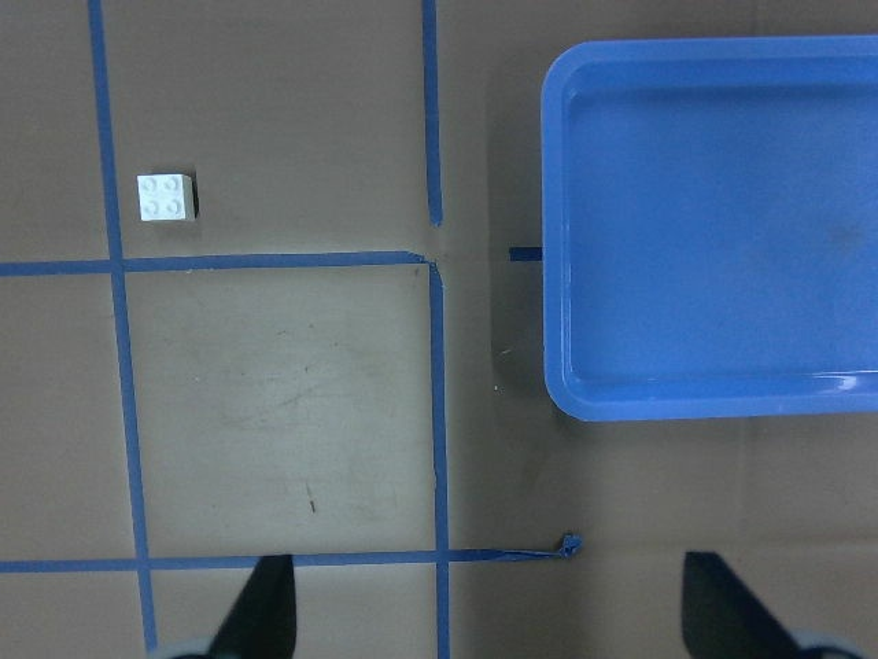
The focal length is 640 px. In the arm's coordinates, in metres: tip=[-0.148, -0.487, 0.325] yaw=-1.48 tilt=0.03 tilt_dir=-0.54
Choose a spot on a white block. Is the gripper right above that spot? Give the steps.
White block: pixel (166, 192)
Where the gripper would land: (454, 368)
Error right in the picture ≈ -0.205 m
Error up in the picture ≈ 0.136 m
Picture right, in the arm's axes = (cos(yaw), sin(yaw)) = (cos(-1.48), sin(-1.48)) = (0.091, -0.996)
Picture up, in the arm's axes = (-sin(yaw), cos(yaw)) = (0.996, 0.091)
Move = error right × picture right + error up × picture up = -0.205 × (0.091, -0.996) + 0.136 × (0.996, 0.091) = (0.117, 0.217) m
Goal = tip + move = (-0.148, -0.487) + (0.117, 0.217) = (-0.031, -0.270) m
Length of the move = √(0.117² + 0.217²) = 0.247 m
Lined up (within 0.02 m)? 0.247 ≥ 0.02, so no
